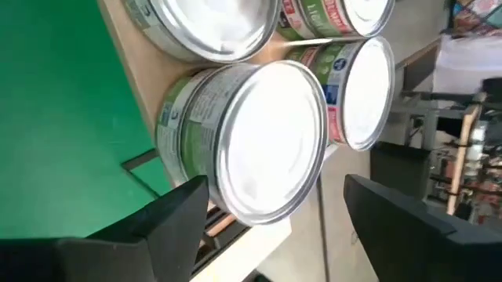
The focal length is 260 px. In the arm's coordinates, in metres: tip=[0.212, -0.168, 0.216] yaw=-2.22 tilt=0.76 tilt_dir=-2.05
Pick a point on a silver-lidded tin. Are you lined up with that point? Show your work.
Silver-lidded tin: at (251, 137)
Where the gripper would land if lowered vertically: (240, 168)
Offset right in the picture ~ 0.007 m
Offset up in the picture ~ 0.014 m
Picture right, in the arm's axes = (cos(yaw), sin(yaw)) = (cos(-2.22), sin(-2.22)) = (-0.605, -0.797)
Picture up, in the arm's axes = (-sin(yaw), cos(yaw)) = (0.797, -0.605)
Move = offset right * picture right + offset up * picture up = 0.007 * (-0.605, -0.797) + 0.014 * (0.797, -0.605) = (0.007, -0.014) m
New position = tip + move = (0.212, -0.168) + (0.007, -0.014) = (0.219, -0.182) m
Length of the move = sqrt(0.007**2 + (-0.014)**2) = 0.016 m
Lined up (within 0.02 m)? 0.016 < 0.02, so yes
